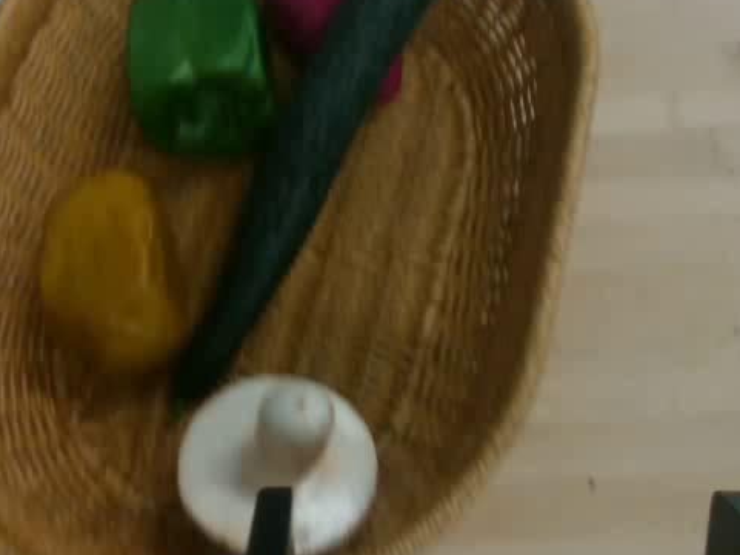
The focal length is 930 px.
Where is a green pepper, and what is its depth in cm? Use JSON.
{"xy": [202, 80], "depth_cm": 39.8}
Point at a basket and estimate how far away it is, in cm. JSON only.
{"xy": [413, 303], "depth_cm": 40.7}
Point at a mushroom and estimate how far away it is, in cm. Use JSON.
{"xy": [245, 429], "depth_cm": 33.7}
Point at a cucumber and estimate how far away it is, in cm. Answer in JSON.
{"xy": [379, 14], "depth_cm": 39.3}
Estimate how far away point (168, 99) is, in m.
0.405
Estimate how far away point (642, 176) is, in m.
0.427
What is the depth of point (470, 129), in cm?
43.3
